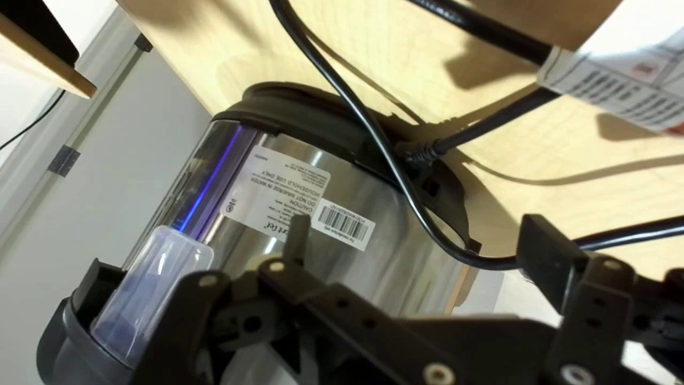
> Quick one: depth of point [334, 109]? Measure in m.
Approximately 0.285 metres.
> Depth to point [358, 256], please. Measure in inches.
Roughly 10.1 inches from the viewpoint.
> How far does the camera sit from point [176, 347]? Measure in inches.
Roughly 3.3 inches from the viewpoint.
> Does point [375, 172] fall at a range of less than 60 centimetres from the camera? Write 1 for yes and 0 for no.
1
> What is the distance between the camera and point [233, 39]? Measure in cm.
Depth: 27.9 centimetres.
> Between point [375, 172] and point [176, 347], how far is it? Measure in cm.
Close to 18.7 centimetres.
